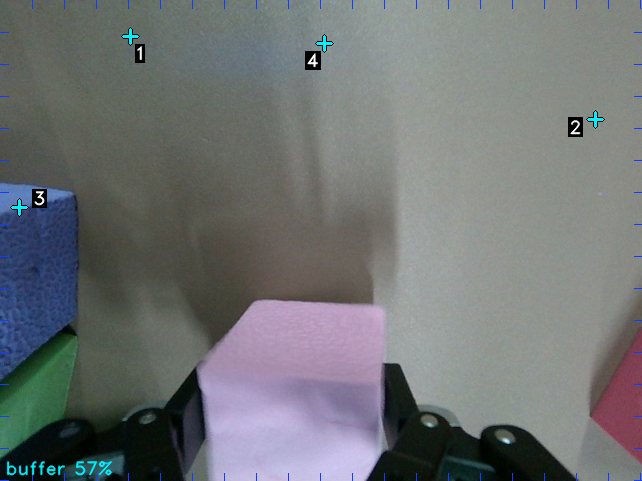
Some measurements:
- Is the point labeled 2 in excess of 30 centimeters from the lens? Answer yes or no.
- No.
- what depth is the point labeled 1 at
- Approximately 14.8 centimeters.
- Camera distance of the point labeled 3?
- Approximately 12.9 centimeters.
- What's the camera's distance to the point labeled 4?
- Approximately 15.5 centimeters.
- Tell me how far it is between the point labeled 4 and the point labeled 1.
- Approximately 7.5 centimeters.
